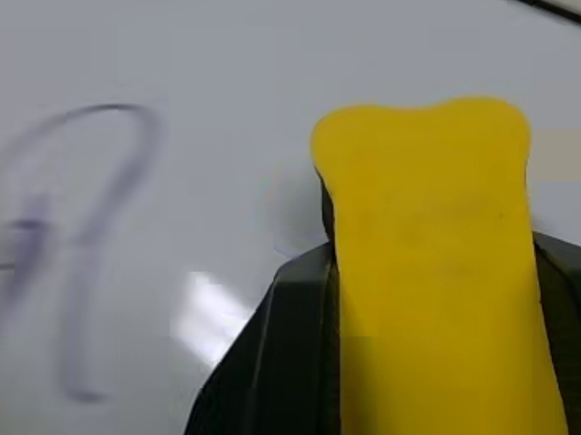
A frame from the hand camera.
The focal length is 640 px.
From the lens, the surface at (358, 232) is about 9.5 cm away.
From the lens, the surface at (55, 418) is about 13.8 cm away.
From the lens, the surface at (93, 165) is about 17.5 cm away.
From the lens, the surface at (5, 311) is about 15.6 cm away.
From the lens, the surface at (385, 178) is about 9.9 cm away.
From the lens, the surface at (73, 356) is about 14.5 cm away.
